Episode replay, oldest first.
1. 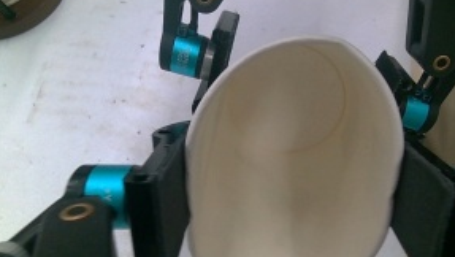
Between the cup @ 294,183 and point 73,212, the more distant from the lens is the cup @ 294,183.
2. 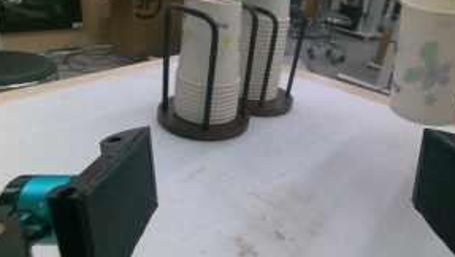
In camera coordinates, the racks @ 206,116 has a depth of 365 millimeters.
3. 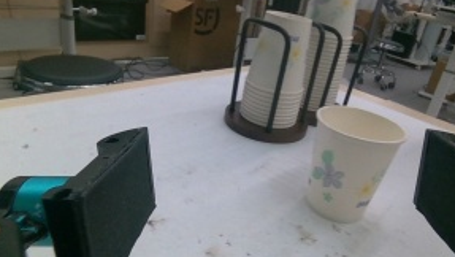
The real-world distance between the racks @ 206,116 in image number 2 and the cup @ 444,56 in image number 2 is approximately 224 millimeters.
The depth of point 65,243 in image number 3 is 69 millimeters.
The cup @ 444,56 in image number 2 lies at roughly 213 millimeters from the camera.
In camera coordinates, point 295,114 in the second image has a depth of 464 millimeters.
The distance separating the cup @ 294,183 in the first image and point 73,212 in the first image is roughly 74 millimeters.
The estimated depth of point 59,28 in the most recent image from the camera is 1964 millimeters.
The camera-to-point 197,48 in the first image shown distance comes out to 118 millimeters.
